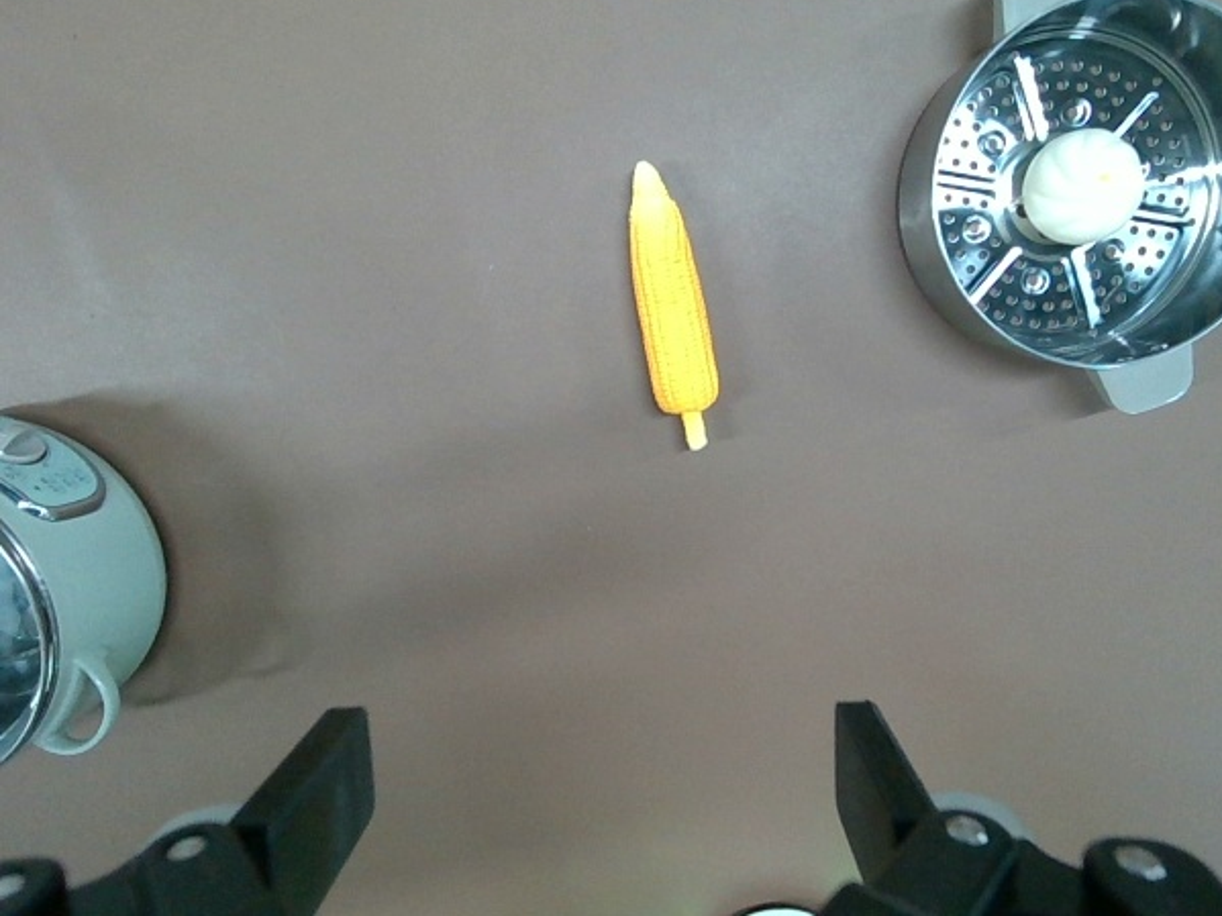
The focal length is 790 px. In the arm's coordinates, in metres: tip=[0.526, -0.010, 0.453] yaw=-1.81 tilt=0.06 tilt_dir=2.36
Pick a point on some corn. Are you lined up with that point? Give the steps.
Corn: at (668, 292)
Going straight down, the gripper lands at: (656, 407)
Offset right in the image ≈ 0.010 m
Offset up in the image ≈ 0.088 m
Image right, in the arm's axes = (cos(yaw), sin(yaw)) = (cos(-1.81), sin(-1.81)) = (-0.237, -0.972)
Image up, in the arm's axes = (-sin(yaw), cos(yaw)) = (0.972, -0.237)
Move = offset right × image right + offset up × image up = 0.010 × (-0.237, -0.972) + 0.088 × (0.972, -0.237) = (0.083, -0.031) m
Goal = tip + move = (0.526, -0.010) + (0.083, -0.031) = (0.609, -0.041) m
Distance to move = √(0.083² + (-0.031)²) = 0.089 m
Lined up (within 0.02 m)? 0.089 ≥ 0.02, so no
